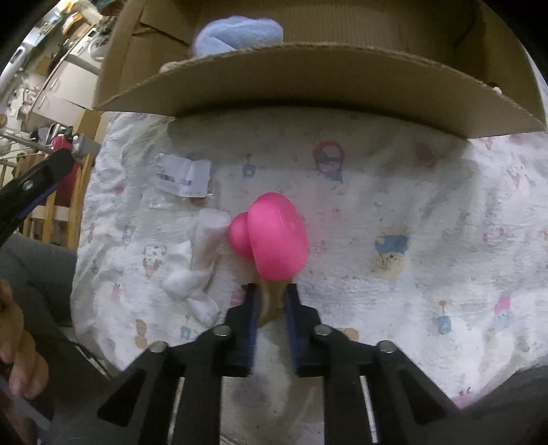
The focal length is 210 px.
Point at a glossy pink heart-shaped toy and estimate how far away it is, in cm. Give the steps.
Position in the image: (276, 236)
Edge pixels: (248, 209), (300, 270)
Size in pixels = √((300 − 248)² + (270 − 209)²) = 80 px
Real size ≈ 3.9 cm
Depth = focal length × real size ÷ size in pixels = 210 × 3.9 ÷ 80 = 10.2 cm
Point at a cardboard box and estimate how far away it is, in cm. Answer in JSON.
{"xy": [308, 85], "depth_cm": 9.1}
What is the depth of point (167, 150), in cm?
16.1
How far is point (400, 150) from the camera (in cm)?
11.3
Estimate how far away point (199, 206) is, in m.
0.15
